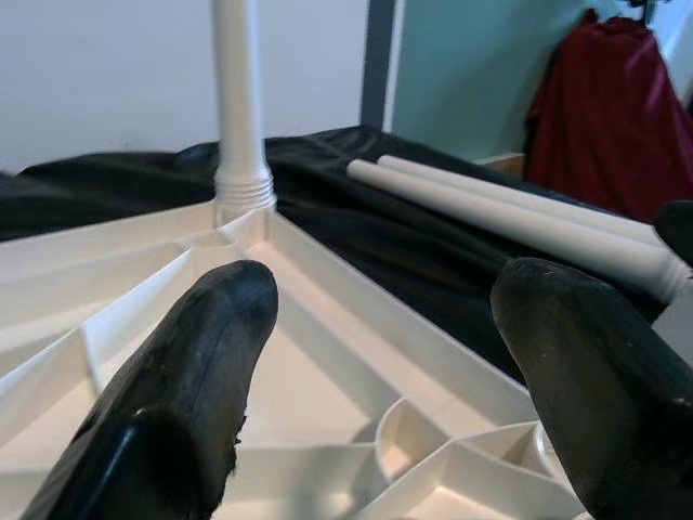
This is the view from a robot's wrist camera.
Nearer to camera: the spot at <231, 355>, or the spot at <496, 414>?
Options: the spot at <496, 414> | the spot at <231, 355>
-> the spot at <231, 355>
If you measured straight from the spot at <613, 297> to the spot at <496, 414> with a ruler, what would you get?
Options: 16.1 cm | 23.8 cm
-> 16.1 cm
which of the spot at <253, 72> and the spot at <10, 182> does the camera see from farther away
Options: the spot at <10, 182> | the spot at <253, 72>
-> the spot at <10, 182>
Would you say the spot at <613, 297> sits under 3 cm away from the camera?
Options: No | Yes
-> No
Say the depth of the spot at <342, 20>.
Options: 17.5 cm | 77.2 cm | 36.7 cm | 162.4 cm
-> 77.2 cm
Estimate how far from the lens the spot at <349, 17> is.
Options: 77.9 cm | 111.3 cm
-> 77.9 cm
Give an estimate of the distance between the spot at <231, 355> and the spot at <342, 20>.
Options: 177.0 cm | 38.6 cm | 82.7 cm | 18.0 cm
-> 82.7 cm
